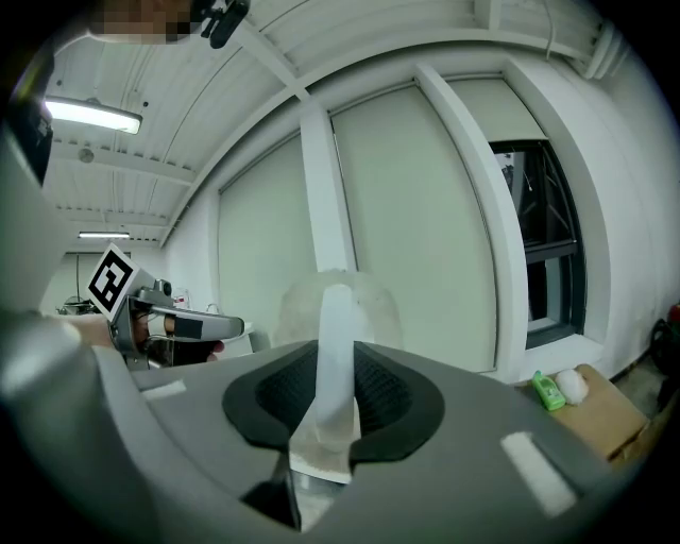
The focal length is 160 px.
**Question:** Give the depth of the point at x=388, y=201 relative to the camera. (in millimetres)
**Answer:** Maybe 888 mm.

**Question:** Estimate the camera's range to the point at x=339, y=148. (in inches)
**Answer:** About 39.3 in.

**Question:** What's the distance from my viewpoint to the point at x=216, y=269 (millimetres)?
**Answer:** Estimated at 1547 mm.

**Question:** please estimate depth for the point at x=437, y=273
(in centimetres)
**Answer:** Roughly 79.5 cm.

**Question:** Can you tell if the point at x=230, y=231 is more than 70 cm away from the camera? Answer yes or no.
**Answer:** Yes.

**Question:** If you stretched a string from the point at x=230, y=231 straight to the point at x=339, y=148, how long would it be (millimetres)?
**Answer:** About 1333 mm, straight-line.

